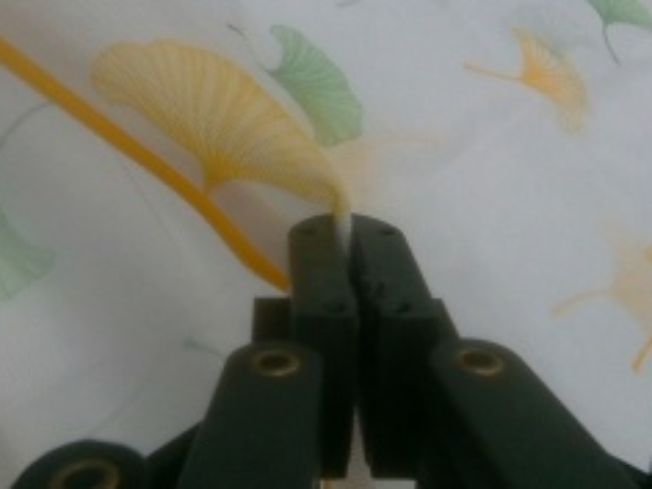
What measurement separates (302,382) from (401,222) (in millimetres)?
133

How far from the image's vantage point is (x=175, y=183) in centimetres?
15.7

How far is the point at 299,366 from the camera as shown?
0.229 feet

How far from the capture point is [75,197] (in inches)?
5.71

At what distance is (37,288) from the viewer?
0.422ft

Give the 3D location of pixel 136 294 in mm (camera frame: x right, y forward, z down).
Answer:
(-45, 139, 12)

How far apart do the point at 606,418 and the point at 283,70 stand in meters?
0.152

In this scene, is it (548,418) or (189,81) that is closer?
(548,418)

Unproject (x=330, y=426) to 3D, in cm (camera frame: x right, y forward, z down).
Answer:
(0.0, 7.9, 2.4)

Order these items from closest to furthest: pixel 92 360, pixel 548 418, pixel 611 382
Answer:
pixel 548 418 < pixel 92 360 < pixel 611 382

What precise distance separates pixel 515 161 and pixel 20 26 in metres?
0.171

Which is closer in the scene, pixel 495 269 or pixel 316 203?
pixel 316 203

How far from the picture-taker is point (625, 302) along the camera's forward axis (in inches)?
8.56

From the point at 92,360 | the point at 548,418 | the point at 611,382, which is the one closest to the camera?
the point at 548,418

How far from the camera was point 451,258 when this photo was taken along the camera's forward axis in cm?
19.6

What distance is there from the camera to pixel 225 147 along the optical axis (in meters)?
0.144

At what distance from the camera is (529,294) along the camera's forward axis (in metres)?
0.202

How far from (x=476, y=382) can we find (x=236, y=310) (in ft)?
0.295

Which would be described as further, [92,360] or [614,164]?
[614,164]

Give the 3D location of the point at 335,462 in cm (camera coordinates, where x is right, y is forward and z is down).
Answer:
(0.1, 8.0, 2.9)

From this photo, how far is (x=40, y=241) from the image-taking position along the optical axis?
135mm
